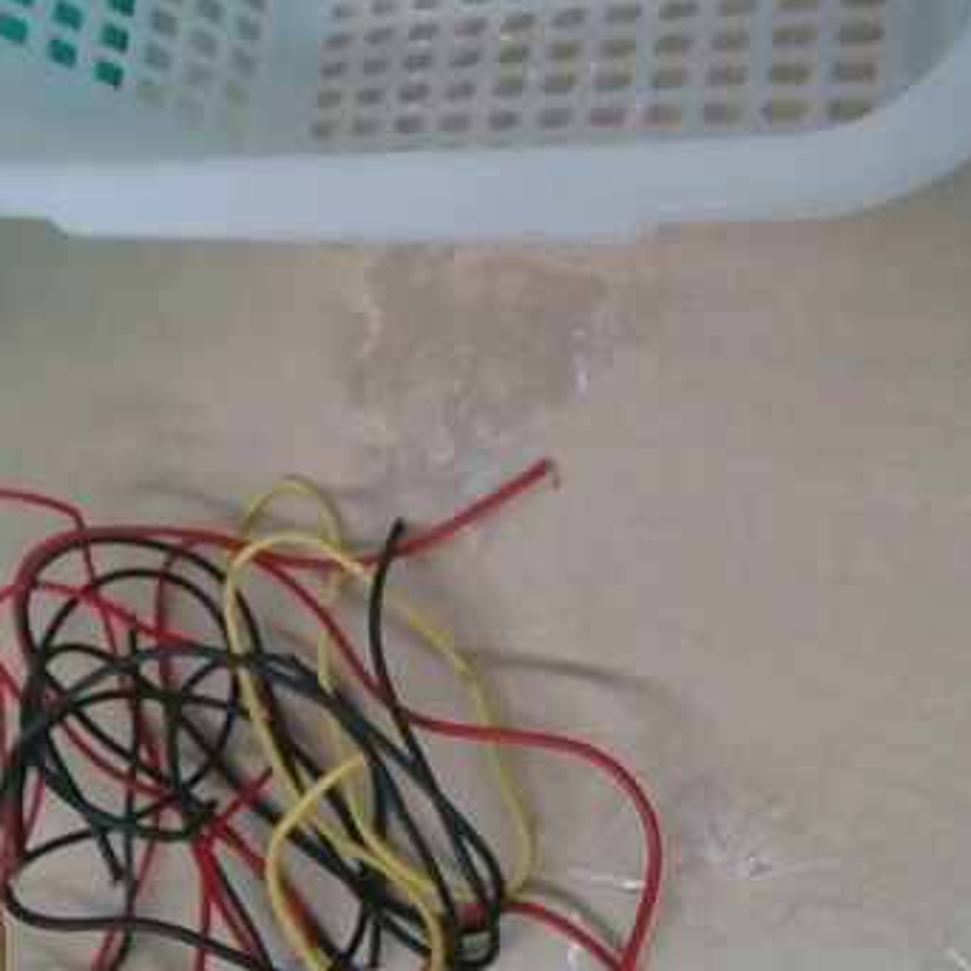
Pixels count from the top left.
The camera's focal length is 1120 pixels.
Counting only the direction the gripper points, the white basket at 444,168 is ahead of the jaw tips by 13.9 cm.
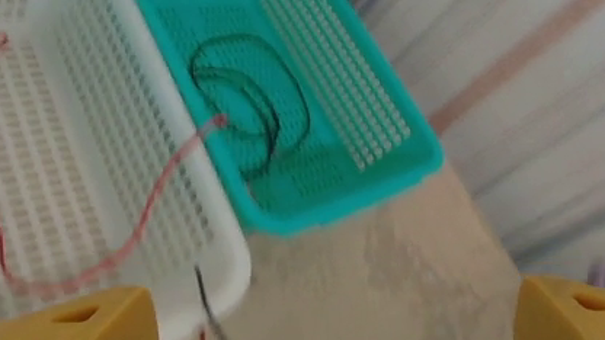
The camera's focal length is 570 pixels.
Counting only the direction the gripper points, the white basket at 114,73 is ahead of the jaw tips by 35.3 cm.
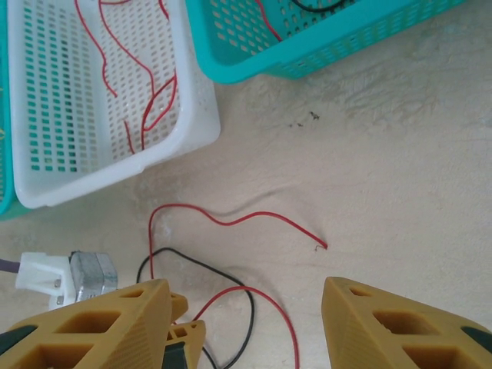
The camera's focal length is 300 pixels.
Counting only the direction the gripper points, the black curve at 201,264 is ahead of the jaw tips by 19.0 cm.
